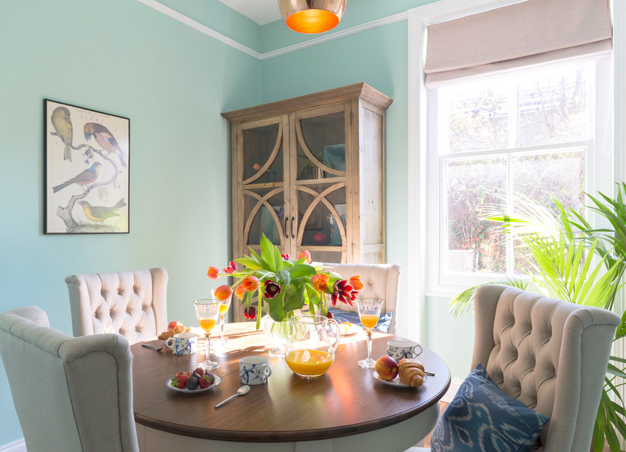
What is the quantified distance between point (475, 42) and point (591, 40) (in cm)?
63

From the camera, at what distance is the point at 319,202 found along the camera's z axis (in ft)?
9.34

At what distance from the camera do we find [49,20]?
2218 millimetres

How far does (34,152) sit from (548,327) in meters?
2.34

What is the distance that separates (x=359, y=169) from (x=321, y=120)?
1.46 feet

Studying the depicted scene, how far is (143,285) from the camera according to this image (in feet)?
6.64

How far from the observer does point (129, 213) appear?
2.58 meters

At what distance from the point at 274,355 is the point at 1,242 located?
58.2 inches

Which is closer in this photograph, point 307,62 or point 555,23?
point 555,23

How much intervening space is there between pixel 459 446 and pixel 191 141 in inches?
99.9

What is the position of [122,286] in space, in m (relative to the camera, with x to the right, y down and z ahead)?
(-0.85, 0.27, 1.94)

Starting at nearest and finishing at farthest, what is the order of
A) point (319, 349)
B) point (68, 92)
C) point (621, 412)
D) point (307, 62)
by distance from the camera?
1. point (319, 349)
2. point (621, 412)
3. point (68, 92)
4. point (307, 62)

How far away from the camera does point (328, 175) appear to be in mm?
2811

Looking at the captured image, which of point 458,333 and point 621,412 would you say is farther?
point 458,333

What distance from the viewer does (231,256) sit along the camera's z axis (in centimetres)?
329

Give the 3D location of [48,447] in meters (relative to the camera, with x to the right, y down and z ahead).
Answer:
(-0.52, 0.44, 0.85)

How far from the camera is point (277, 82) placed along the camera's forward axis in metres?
3.53

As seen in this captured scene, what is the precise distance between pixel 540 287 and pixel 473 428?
146 centimetres

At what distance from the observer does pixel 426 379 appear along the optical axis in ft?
4.10

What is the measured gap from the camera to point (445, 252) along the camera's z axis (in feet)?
9.56

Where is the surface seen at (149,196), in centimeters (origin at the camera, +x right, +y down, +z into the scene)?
(-102, -18, 270)

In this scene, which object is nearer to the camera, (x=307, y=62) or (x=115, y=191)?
(x=115, y=191)

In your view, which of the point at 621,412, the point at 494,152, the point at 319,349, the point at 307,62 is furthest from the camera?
the point at 307,62
